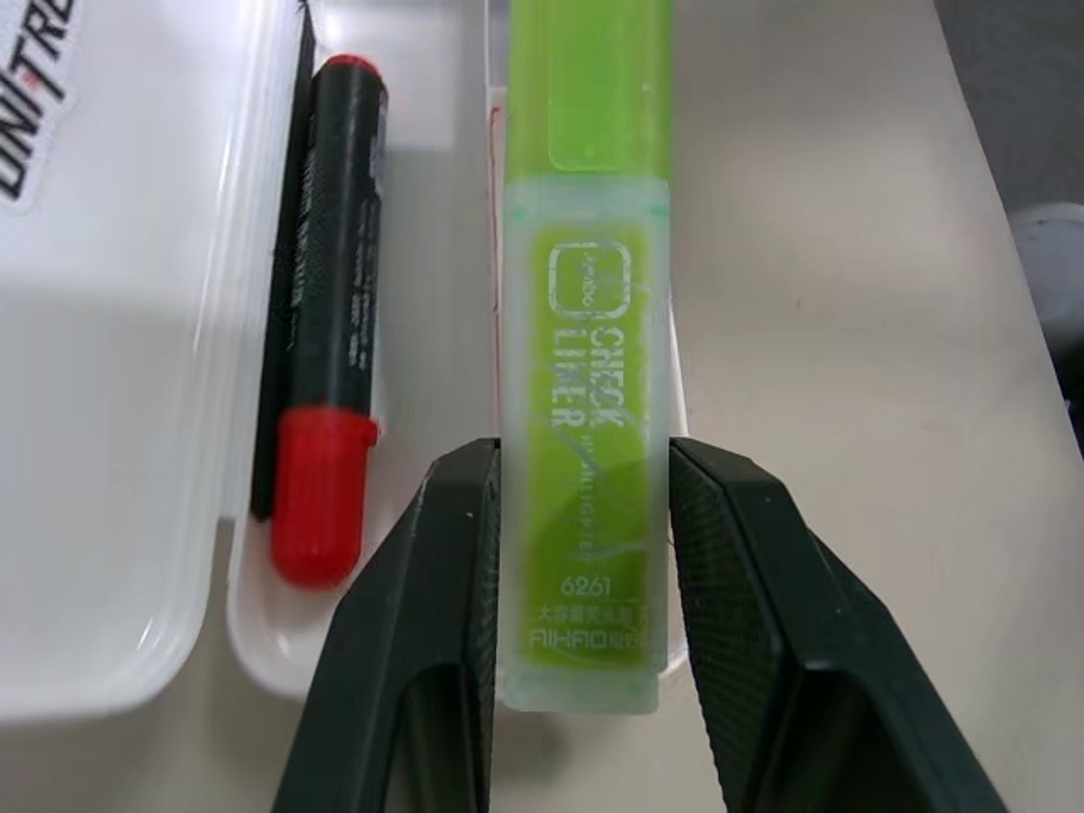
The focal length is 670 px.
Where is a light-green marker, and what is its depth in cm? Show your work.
Position in the image: (590, 341)
Edge pixels: (501, 355), (669, 356)
Apparent size = √((669 - 501)² + (356 - 355)²) = 168 px
Physical size ≈ 2.4 cm
Depth = focal length × physical size / apparent size = 670 × 2.4 / 168 = 9.6 cm
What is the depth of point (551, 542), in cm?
9.6
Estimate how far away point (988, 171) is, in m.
0.187
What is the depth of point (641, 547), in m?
0.094
